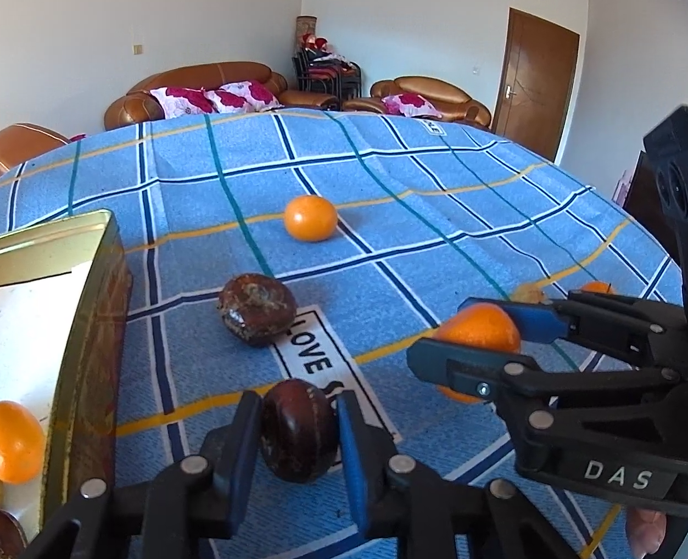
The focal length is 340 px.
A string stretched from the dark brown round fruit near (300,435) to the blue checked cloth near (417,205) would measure 11 inches.
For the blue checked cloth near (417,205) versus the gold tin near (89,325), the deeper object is the blue checked cloth.
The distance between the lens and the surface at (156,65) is 80 inches.
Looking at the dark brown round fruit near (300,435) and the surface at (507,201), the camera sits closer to the dark brown round fruit near (300,435).
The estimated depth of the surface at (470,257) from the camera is 10 inches.
